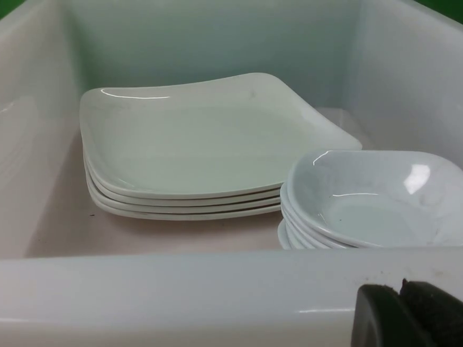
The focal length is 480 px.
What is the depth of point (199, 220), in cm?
40.6
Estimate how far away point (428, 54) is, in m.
0.420
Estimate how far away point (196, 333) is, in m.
0.122
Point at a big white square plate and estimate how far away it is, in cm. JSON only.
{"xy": [204, 139], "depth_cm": 48.2}
